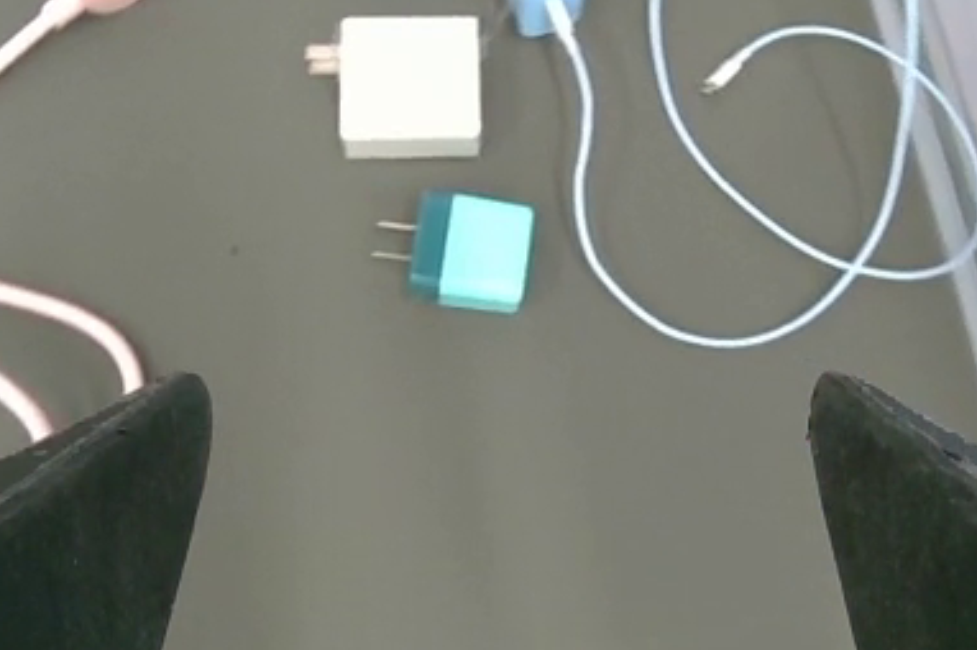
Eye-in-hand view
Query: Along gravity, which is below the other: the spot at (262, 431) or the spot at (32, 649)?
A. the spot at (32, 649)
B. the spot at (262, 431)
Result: B
